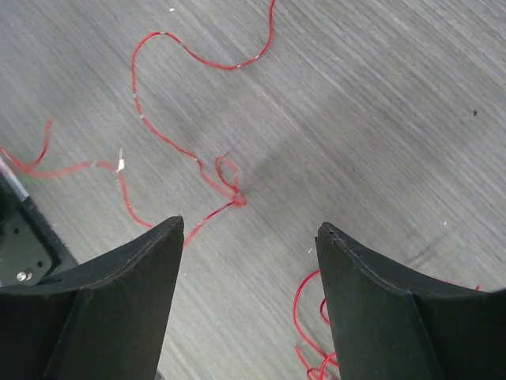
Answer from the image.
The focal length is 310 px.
Robot, how far forward along the approach axis is the small knot at [235, 197] from your fingertips? Tell me briefly.
0.060m.
Tell me the sideways distance I'd have to cover to line up with the small knot at [235, 197]. Tell me briefly.
0.011m to the left, approximately.
